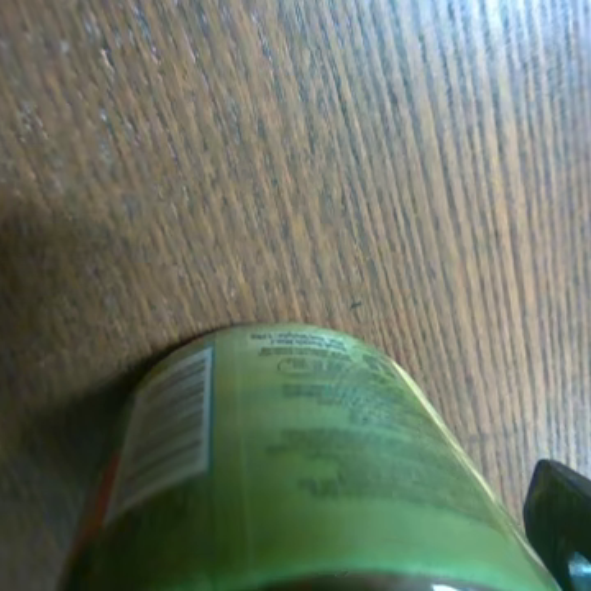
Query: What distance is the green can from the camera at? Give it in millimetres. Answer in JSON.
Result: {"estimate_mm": 56}
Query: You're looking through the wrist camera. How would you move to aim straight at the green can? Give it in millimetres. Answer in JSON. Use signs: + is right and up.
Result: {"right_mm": 5, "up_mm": 30}
